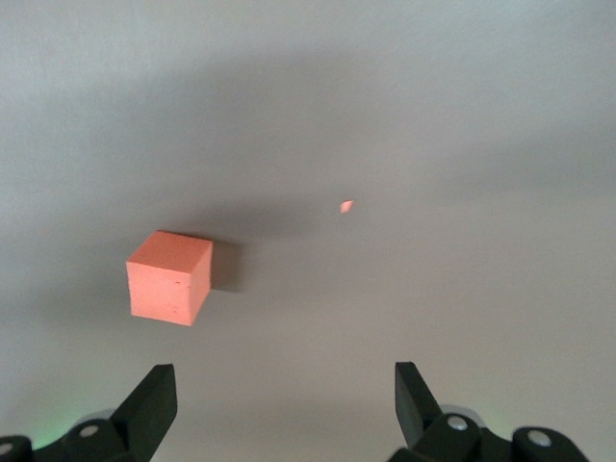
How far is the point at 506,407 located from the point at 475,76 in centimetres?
38.5

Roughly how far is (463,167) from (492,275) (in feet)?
0.384

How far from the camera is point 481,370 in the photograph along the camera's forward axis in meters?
0.419

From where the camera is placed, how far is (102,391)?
509 mm

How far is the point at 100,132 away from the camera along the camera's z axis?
330mm

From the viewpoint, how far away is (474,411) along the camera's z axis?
45.3cm

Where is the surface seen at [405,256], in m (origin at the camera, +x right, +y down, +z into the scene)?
(0.092, 0.023, 0.359)

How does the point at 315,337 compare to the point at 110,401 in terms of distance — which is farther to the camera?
the point at 110,401

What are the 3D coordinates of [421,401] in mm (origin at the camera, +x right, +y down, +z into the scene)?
(35, 54, 117)

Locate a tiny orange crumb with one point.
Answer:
[346,206]

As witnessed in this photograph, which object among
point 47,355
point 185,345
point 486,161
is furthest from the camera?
point 47,355

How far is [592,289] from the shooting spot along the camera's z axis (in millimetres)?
355

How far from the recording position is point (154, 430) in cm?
12.8

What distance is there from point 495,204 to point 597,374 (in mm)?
250

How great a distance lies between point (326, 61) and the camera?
11.18 inches

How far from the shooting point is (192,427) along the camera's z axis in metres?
0.529

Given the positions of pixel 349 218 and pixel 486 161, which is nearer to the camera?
pixel 486 161

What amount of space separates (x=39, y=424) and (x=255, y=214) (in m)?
0.521

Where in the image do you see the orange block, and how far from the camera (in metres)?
(168, 278), 0.329 metres
